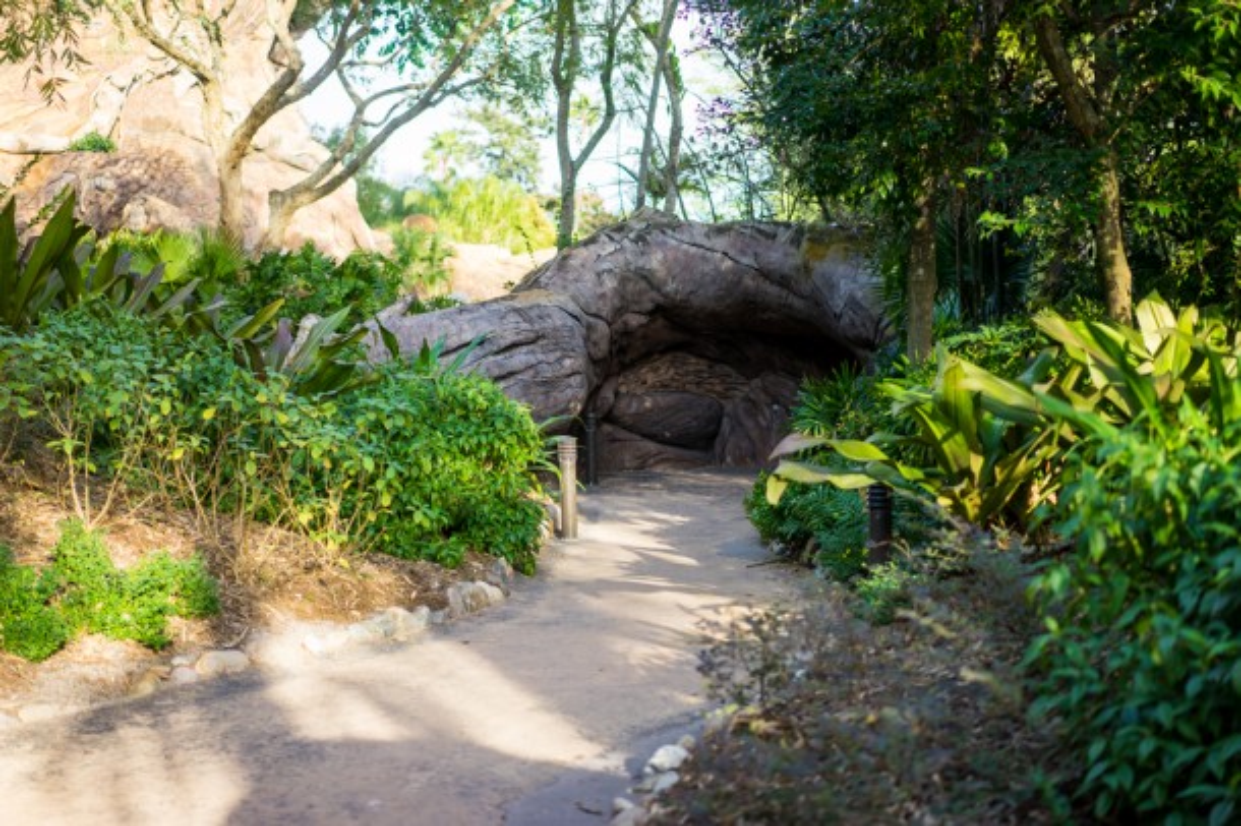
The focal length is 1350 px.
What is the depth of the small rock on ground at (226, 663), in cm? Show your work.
Opposite edges: (194, 667), (249, 658)
True span ≈ 27.4 cm
Span in pixels = sqrt((249 - 194)^2 + (667 - 658)^2) = 56 px
Depth = focal length * true span / span in pixels = 1350 * 27.4 / 56 = 660.5 cm
